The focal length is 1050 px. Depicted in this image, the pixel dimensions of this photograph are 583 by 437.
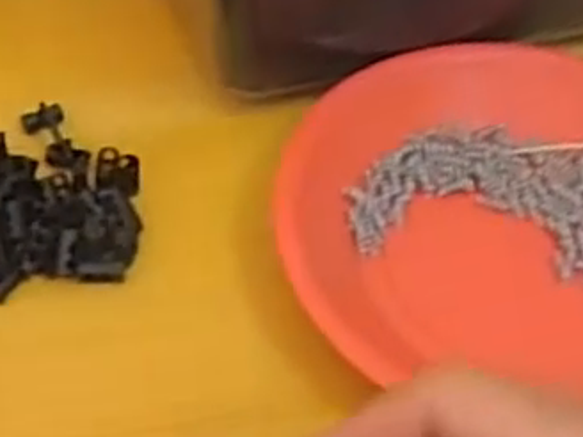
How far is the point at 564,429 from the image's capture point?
260 mm

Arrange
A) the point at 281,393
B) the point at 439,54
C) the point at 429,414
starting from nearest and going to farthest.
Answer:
the point at 429,414 < the point at 281,393 < the point at 439,54

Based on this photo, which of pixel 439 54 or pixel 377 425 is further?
pixel 439 54

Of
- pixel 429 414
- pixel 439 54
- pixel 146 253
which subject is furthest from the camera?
pixel 439 54

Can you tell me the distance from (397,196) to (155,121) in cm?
10.8

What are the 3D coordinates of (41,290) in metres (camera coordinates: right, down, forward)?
(-0.096, 0.028, 0.399)

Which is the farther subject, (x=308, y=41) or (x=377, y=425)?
(x=308, y=41)

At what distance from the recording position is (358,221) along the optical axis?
16.95 inches

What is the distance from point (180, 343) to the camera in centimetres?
39.2

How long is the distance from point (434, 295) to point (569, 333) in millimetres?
51

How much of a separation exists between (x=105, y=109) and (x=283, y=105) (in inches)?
3.06

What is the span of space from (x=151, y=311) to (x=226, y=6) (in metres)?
0.124

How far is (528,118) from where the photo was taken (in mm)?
470

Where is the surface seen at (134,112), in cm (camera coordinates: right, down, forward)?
(-6.9, -4.7, 45.9)

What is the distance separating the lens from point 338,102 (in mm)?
446

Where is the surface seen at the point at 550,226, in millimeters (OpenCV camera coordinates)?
(103, 3, 441)

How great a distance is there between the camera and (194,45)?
48.8 cm

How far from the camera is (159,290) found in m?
0.406

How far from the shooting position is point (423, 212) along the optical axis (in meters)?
0.440

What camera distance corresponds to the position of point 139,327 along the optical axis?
0.396 m

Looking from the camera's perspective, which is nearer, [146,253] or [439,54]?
[146,253]

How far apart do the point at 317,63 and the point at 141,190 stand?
0.306 feet

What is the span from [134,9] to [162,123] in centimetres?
7.7
